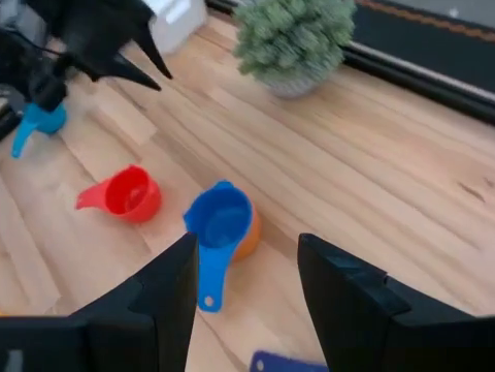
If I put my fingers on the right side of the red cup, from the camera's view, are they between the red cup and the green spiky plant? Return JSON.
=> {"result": "yes"}
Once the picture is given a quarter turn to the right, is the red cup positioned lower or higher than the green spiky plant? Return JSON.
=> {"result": "higher"}
